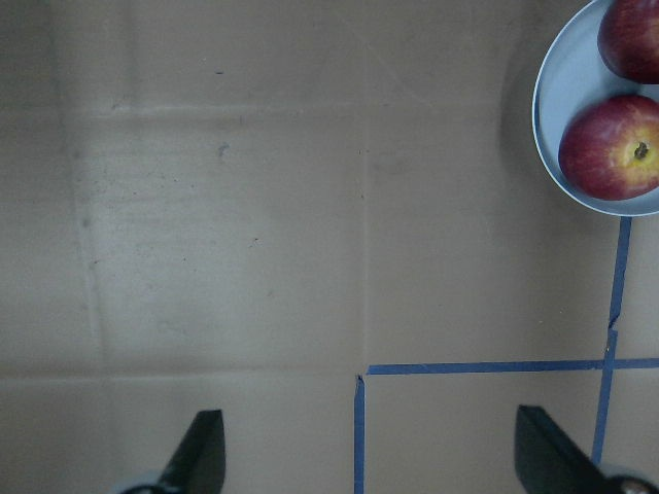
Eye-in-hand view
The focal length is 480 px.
Q: pixel column 277, row 126 further than 30 centimeters from cam
Yes or no?
A: Yes
Q: Pixel column 211, row 142: how much farther than pixel column 220, row 431?
A: 26.1 centimeters
Q: Estimate how far pixel column 534, row 131 lies from pixel column 439, row 159 in the physical scene.
A: 7.8 centimeters
Q: Checking: how far is pixel column 439, row 159 from my camera right now?
A: 40.8 centimeters
Q: How far into the scene is pixel column 534, row 131, counting from the camera?
A: 38.5 centimeters
